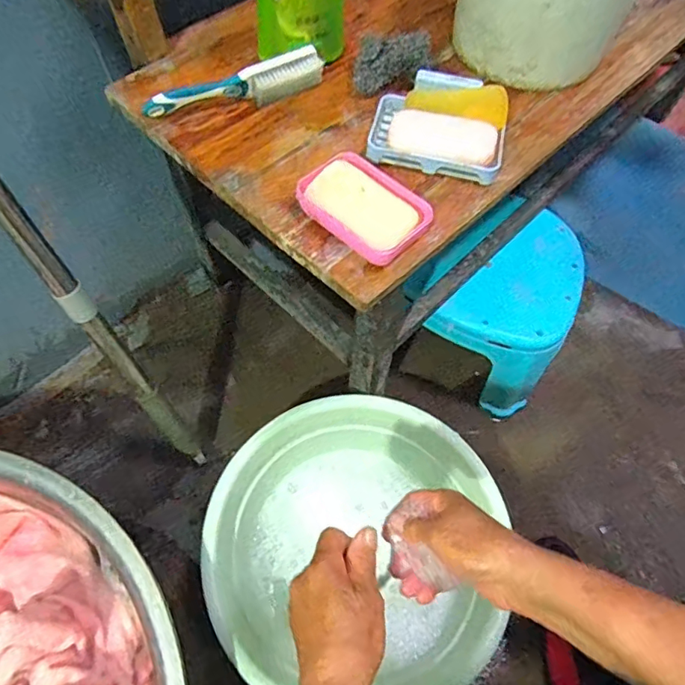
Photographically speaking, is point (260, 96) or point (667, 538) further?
point (667, 538)

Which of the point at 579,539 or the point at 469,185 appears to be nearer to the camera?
the point at 469,185

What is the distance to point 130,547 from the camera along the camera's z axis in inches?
20.87

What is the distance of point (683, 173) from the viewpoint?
3.643ft

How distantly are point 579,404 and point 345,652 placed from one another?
65.8 centimetres

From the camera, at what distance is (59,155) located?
0.645 metres

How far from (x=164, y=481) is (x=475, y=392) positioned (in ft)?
1.684

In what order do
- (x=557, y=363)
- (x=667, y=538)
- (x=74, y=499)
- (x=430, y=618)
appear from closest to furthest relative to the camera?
(x=74, y=499) < (x=430, y=618) < (x=667, y=538) < (x=557, y=363)

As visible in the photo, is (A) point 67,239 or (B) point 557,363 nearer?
(A) point 67,239

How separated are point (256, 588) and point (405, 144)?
0.565m

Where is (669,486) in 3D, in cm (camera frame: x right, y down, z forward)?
(50.8, 22.4, 79.8)

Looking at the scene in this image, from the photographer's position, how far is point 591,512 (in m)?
0.778

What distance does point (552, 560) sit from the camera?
1.136 ft

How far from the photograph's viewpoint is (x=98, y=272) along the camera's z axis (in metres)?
0.779

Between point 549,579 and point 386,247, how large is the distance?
0.266 m

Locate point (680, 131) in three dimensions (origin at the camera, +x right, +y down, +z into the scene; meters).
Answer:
(0.813, -0.507, 1.234)

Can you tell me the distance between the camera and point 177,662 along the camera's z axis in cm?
48.4

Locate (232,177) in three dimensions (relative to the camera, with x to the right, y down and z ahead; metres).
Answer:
(-0.103, -0.153, 0.478)

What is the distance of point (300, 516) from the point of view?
73.9cm

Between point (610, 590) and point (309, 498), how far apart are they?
19.19 inches

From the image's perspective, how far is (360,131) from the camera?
514mm

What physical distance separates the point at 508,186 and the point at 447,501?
30.3 cm

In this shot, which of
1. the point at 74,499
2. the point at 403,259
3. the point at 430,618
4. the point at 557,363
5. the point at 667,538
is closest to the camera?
the point at 403,259
